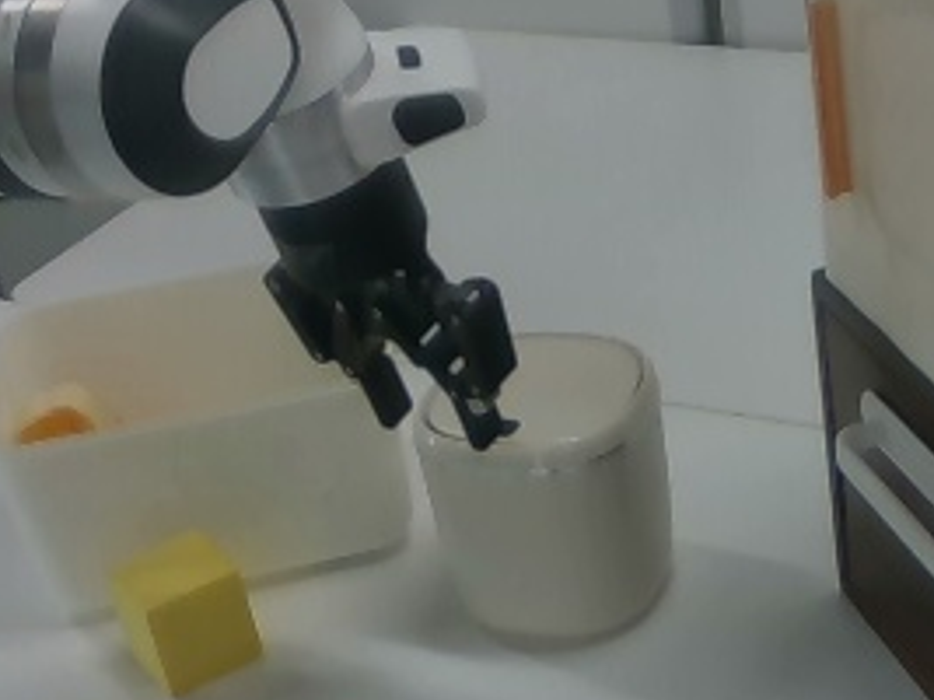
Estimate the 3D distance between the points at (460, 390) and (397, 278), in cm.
6.9
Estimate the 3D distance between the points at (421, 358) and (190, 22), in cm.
24.7
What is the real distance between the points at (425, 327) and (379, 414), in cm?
9.3
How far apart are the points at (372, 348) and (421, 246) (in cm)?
10.4
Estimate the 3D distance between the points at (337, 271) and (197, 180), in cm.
13.8
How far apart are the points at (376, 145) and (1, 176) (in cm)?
16.9
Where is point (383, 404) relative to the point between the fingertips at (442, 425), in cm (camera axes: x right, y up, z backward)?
-3.2, 1.1, -0.5
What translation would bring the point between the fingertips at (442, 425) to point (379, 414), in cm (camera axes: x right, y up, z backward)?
-3.4, 0.6, -0.6
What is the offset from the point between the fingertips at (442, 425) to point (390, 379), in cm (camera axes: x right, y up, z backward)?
-2.8, 2.4, -0.6
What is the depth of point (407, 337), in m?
1.048
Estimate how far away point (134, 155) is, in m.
0.853
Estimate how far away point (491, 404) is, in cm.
108.4
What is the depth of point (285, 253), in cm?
101.7
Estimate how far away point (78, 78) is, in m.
0.841
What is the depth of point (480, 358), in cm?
103.7
